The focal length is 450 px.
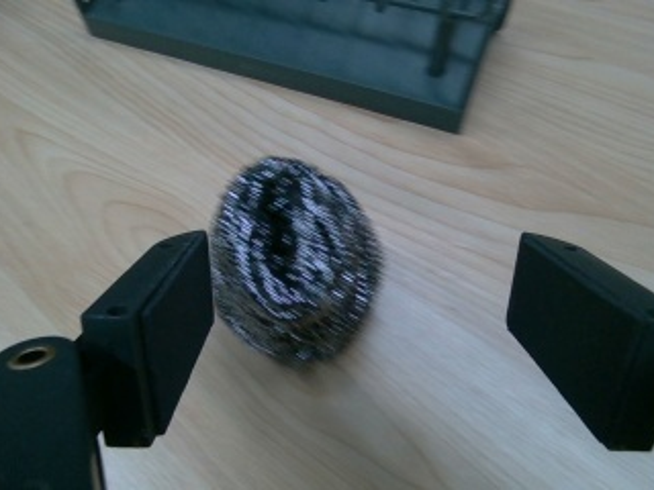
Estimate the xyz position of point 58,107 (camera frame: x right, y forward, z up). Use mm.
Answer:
(-142, 232, 73)

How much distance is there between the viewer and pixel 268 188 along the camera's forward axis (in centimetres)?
13.8

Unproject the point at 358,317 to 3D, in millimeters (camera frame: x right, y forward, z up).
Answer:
(10, 145, -24)

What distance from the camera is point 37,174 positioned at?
204mm

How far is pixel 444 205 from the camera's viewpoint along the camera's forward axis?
0.612 feet

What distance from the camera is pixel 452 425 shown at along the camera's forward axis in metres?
0.139

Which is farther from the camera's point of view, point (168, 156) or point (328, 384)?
point (168, 156)

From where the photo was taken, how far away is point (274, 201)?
0.138 m

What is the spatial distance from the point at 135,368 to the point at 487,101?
212 millimetres

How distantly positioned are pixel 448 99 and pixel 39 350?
188 millimetres

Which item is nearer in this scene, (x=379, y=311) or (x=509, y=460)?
(x=509, y=460)

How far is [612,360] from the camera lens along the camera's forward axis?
6.8cm

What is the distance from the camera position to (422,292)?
0.165 metres

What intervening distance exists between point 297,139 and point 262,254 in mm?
95

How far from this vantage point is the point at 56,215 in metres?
0.190

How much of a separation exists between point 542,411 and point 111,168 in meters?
0.201

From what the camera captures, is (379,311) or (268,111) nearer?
(379,311)

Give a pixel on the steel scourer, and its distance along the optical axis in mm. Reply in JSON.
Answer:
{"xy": [295, 270], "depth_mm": 132}
